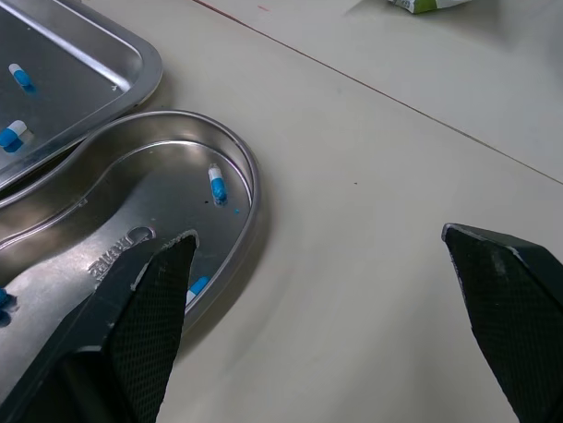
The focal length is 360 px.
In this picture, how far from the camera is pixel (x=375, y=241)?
7.3 inches
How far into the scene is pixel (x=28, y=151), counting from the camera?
8.7 inches
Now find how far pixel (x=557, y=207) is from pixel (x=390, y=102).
4.8 inches
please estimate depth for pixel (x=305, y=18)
12.3 inches
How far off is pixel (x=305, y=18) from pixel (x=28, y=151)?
9.3 inches
